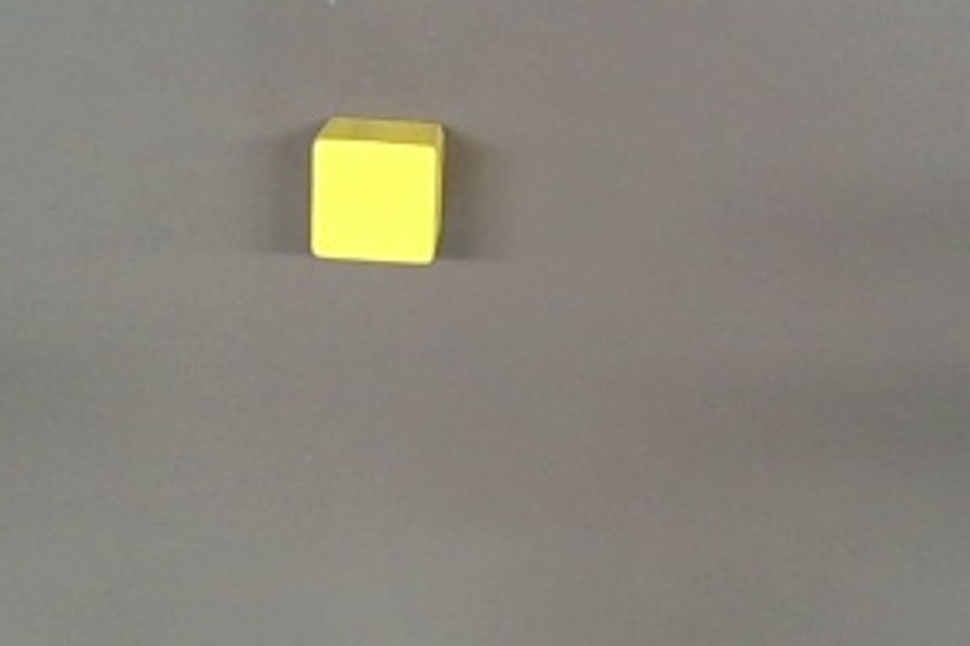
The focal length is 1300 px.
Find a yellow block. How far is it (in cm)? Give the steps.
Location: (372, 195)
Opposite edges: (309, 192), (443, 192)
Apparent size = 443 - 309 = 134 px
Actual size ~ 5.3 cm
Depth = focal length * actual size / apparent size = 1300 * 5.3 / 134 = 51.4 cm
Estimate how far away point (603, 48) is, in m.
0.555
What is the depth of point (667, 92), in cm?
56.1
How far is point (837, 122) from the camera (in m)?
0.566
